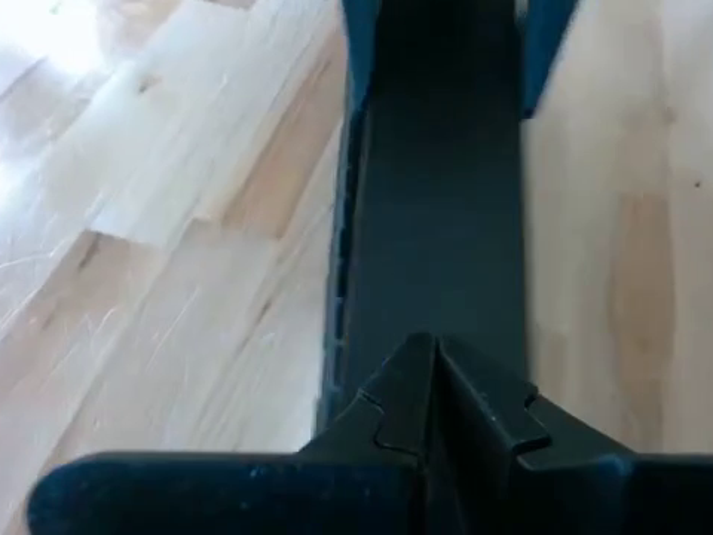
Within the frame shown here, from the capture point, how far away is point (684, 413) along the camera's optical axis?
0.18 meters

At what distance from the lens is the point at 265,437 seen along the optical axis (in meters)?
0.18

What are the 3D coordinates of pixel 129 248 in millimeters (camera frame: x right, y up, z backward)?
(-101, 8, -220)

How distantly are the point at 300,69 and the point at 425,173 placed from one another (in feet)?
0.61

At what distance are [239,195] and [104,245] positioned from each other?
0.209 feet

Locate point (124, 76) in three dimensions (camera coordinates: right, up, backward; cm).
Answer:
(-13.2, 10.9, -28.2)

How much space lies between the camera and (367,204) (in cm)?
12.9

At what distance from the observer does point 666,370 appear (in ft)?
0.63

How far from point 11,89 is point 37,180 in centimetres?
7.4

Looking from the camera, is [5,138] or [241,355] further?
[5,138]

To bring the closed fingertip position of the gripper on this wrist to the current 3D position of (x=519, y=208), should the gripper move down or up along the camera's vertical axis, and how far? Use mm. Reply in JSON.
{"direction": "up", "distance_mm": 36}

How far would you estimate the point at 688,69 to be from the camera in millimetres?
295

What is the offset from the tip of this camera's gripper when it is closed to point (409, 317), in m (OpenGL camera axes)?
(-0.004, 0.008, -0.004)

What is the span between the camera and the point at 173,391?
187mm

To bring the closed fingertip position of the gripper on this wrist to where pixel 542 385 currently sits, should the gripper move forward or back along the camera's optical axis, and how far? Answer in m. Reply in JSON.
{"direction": "forward", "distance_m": 0.079}

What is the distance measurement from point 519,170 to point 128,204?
18.3 centimetres

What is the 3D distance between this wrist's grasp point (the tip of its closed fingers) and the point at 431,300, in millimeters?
13

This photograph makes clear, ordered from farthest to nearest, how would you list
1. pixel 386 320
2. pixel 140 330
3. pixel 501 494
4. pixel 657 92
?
pixel 657 92 > pixel 140 330 > pixel 386 320 > pixel 501 494

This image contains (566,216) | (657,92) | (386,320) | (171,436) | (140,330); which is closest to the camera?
(386,320)

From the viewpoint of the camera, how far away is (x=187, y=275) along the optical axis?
21.4 cm

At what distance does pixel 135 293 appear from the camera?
209 mm

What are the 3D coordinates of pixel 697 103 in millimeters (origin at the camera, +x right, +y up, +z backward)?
(207, 100, -278)

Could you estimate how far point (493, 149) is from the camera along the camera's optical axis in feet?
0.45

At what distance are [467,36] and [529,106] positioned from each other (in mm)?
32

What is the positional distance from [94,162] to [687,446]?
29.4 centimetres

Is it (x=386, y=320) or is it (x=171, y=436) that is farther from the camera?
(x=171, y=436)

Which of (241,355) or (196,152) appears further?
(196,152)
